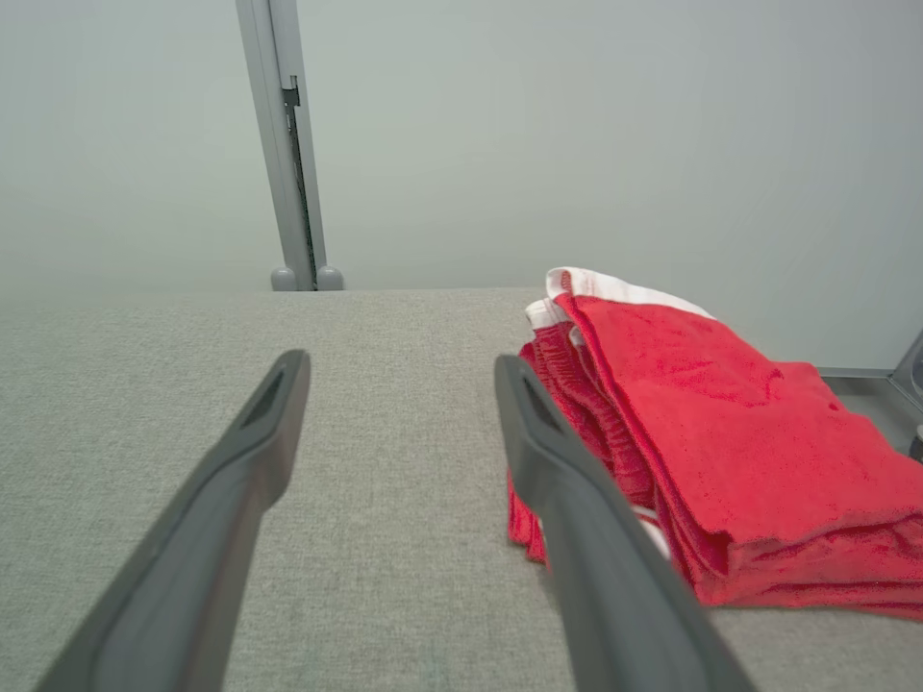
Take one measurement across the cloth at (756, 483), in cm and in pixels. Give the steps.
Actual span ~ 20.8 cm
Endpoints: (549, 295), (902, 616)
Span in pixels = sqrt((902 - 549)**2 + (616 - 295)**2) = 477 px
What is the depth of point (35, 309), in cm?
41.4
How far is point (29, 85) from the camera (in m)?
0.571
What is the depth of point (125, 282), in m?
0.735
